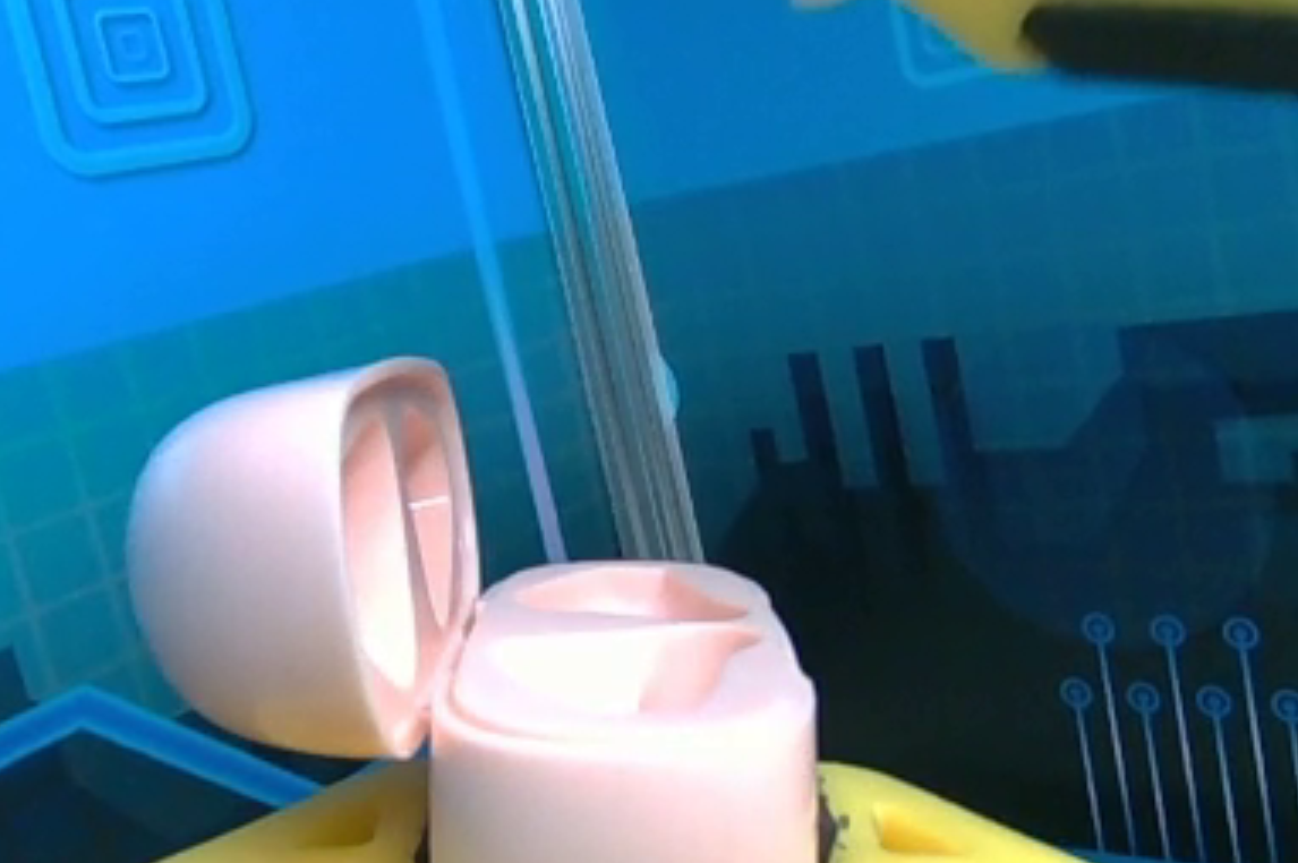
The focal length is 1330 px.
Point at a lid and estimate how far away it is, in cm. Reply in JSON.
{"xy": [307, 572], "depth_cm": 6.4}
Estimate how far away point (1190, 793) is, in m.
0.712
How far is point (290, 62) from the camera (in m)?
0.693
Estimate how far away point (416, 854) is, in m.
0.072
